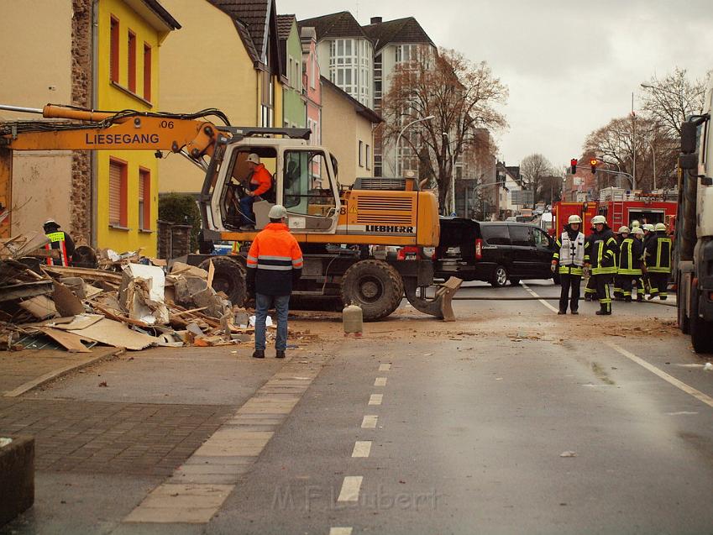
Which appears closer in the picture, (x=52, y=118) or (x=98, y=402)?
(x=98, y=402)

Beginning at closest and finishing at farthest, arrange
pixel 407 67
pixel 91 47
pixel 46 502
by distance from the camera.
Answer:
pixel 46 502 < pixel 91 47 < pixel 407 67

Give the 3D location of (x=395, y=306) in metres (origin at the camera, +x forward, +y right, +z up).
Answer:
(19.48, 0.69, -0.69)

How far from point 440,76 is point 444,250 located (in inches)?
1838

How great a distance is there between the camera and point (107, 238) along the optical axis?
2690cm

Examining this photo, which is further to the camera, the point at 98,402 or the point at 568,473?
the point at 98,402

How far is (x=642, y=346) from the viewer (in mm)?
14908

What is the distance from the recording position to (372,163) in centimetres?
7988

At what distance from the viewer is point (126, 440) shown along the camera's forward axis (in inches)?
305

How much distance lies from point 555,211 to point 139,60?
1914 centimetres

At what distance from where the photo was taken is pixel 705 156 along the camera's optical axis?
44.8 feet

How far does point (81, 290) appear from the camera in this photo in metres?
15.2

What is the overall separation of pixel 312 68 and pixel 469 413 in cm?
5533

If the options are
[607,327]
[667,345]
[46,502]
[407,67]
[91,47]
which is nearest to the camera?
[46,502]

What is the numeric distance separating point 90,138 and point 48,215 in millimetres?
8293

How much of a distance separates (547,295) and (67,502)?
80.6 feet

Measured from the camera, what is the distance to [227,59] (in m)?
45.1

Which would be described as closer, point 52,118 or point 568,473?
point 568,473

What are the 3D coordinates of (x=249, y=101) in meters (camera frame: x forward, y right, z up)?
(46.00, -4.50, 7.02)

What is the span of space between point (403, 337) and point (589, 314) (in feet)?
22.3

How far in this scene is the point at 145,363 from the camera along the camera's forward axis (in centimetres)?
1241

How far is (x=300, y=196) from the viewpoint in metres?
19.7

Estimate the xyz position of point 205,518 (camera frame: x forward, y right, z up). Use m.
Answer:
(5.70, -0.79, -1.31)
